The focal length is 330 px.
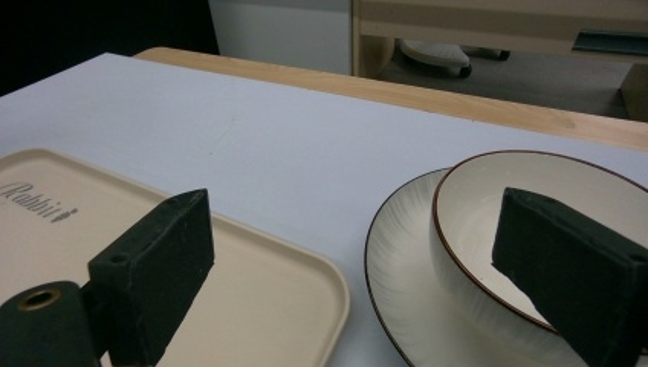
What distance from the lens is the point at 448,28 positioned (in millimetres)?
1224

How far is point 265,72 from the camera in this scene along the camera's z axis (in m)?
0.522

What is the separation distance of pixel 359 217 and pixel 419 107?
0.218 m

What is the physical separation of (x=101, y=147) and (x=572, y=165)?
415mm

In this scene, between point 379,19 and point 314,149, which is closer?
point 314,149

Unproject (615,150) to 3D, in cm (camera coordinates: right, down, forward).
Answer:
(26.7, -3.0, 30.2)

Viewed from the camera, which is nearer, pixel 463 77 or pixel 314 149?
pixel 314 149

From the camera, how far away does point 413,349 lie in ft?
0.549

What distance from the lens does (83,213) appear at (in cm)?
27.7

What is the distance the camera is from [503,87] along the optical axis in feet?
5.170

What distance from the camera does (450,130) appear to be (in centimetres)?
34.0

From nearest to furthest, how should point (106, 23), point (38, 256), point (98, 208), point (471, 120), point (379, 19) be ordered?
point (38, 256) → point (98, 208) → point (471, 120) → point (106, 23) → point (379, 19)

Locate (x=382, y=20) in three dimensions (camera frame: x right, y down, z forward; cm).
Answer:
(23.5, -64.3, 131.0)

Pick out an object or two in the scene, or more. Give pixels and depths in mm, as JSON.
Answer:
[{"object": "bowl", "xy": [469, 219], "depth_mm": 209}]

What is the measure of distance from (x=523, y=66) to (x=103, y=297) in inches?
82.76

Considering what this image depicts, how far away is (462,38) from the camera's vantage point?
1.224 metres

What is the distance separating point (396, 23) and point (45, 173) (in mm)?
1279

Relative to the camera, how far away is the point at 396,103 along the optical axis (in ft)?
1.400
